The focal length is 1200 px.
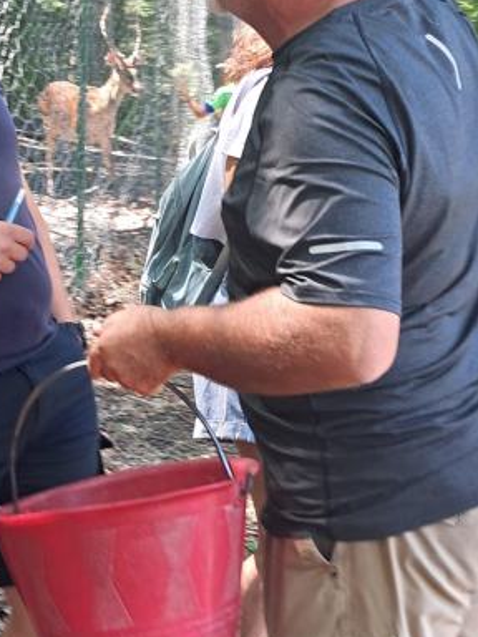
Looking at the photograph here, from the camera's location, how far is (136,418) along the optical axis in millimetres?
5785

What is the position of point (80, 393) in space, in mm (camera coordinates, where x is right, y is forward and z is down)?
(-321, 2406, 152)

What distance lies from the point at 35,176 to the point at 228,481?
508 cm

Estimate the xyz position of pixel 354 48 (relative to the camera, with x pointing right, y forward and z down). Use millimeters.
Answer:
(165, 1716, -386)

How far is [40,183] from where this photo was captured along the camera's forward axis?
6.93 metres

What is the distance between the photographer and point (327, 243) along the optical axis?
64.4 inches

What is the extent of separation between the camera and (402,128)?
67.1 inches

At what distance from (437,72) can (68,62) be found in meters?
5.82

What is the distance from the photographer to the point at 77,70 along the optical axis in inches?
284

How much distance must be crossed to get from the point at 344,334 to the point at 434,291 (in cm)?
26

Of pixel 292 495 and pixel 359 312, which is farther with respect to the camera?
pixel 292 495

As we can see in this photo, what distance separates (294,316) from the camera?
167 centimetres

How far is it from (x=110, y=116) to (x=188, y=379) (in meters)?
3.05

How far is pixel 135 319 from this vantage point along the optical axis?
1.91 m

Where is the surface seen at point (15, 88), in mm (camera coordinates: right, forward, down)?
(-1172, 6223, -1207)

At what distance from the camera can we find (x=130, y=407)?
19.6 ft

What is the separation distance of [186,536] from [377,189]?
609 millimetres

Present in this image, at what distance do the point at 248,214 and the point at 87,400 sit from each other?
801mm

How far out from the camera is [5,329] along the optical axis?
2.23m
